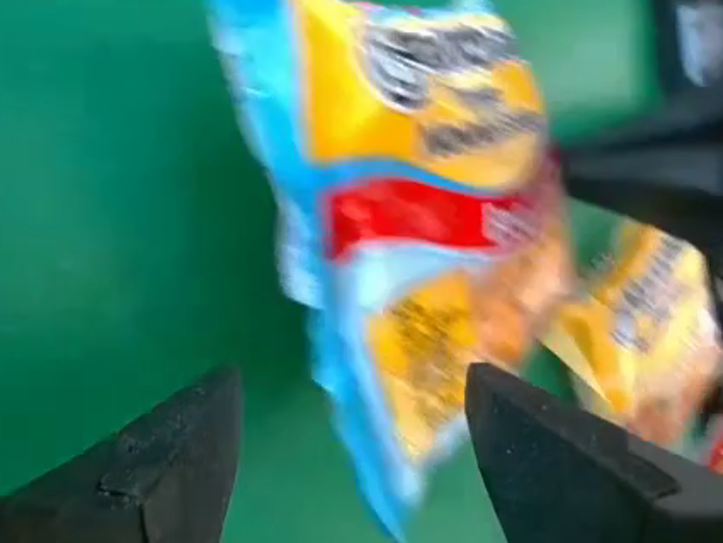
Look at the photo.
Q: If I'm looking through this camera, how far away is the spot at pixel column 635, row 228 (centimetres)? No need to be exact.
A: The distance between the lens and the spot at pixel column 635, row 228 is 30 centimetres.
Q: which is nearer, the spot at pixel column 273, row 402 or the spot at pixel column 148, row 87
A: Between the spot at pixel column 273, row 402 and the spot at pixel column 148, row 87, the lens is nearest to the spot at pixel column 148, row 87.
Q: What's the depth of the spot at pixel column 329, row 218 in this frame (centimetres)? No need to be exact.
A: The depth of the spot at pixel column 329, row 218 is 11 centimetres.
Q: distance from camera to the spot at pixel column 189, row 19 (centimetres)? No need to be exact.
A: The spot at pixel column 189, row 19 is at a depth of 13 centimetres.
Q: Where along the depth axis is the spot at pixel column 186, row 325, counting from the camera (centimetres)? No need to be exact.
A: The distance from the camera to the spot at pixel column 186, row 325 comes out to 13 centimetres.
Q: how far away is the spot at pixel column 414, row 36 from the camera in this shot
[centimetres] No need to be exact.
A: Relative to the camera, the spot at pixel column 414, row 36 sits at a depth of 13 centimetres.
